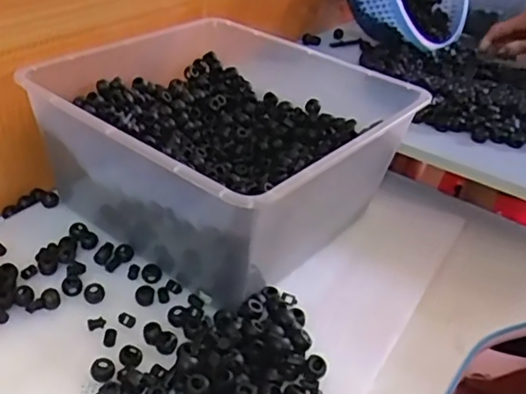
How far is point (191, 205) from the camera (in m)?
0.55
